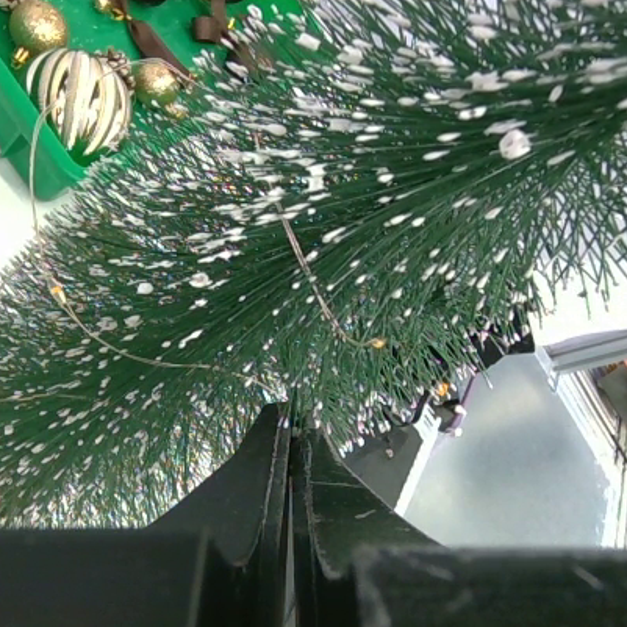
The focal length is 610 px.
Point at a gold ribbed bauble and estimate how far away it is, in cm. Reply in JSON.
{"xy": [38, 28], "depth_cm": 40.8}
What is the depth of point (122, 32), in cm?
49.9
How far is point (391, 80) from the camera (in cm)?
11.7
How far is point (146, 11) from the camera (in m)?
0.522
